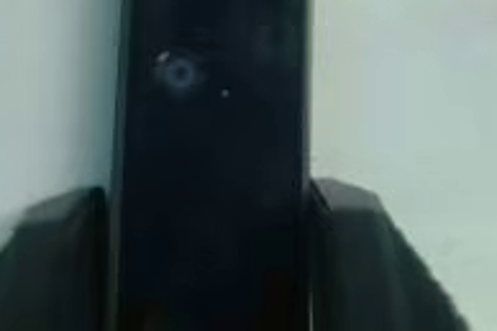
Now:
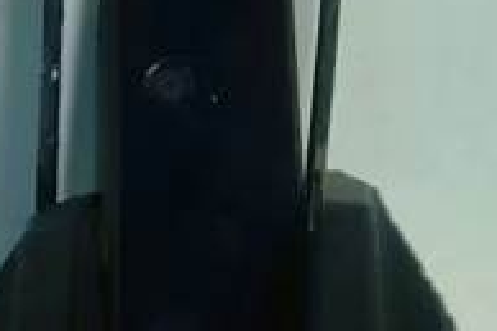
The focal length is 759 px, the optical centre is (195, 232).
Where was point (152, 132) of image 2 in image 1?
moved
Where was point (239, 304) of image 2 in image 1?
moved
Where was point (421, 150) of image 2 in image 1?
out of view
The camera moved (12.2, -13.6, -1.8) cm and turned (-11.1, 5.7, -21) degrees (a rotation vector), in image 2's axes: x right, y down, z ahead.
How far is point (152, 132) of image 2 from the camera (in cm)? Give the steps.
In image 1: it moved, so can't triangulate
Estimated depth: about 10.9 cm
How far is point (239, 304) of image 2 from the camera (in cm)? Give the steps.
In image 1: it moved, so can't triangulate
Estimated depth: about 10.6 cm
